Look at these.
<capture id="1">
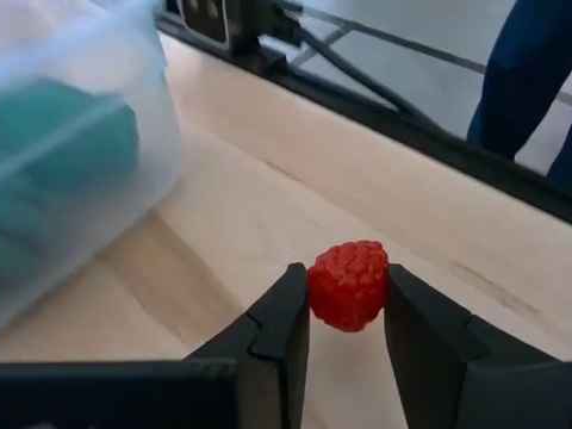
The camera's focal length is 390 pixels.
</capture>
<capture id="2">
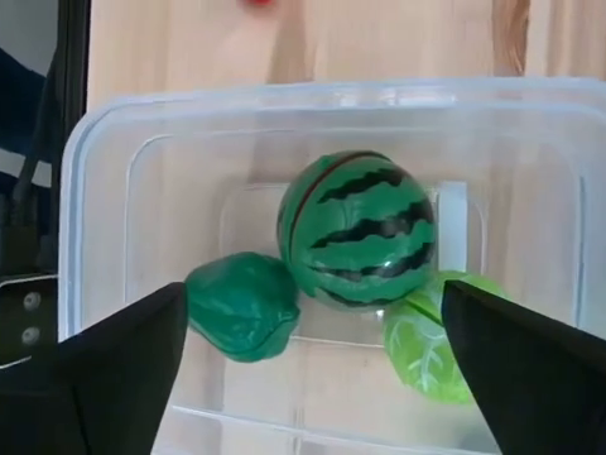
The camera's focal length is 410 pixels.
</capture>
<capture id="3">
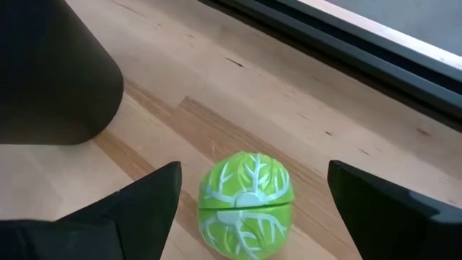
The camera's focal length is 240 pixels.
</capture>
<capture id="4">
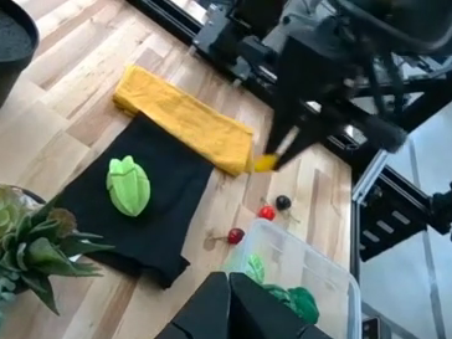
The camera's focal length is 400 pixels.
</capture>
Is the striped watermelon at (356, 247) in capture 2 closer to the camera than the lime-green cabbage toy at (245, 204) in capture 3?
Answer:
no
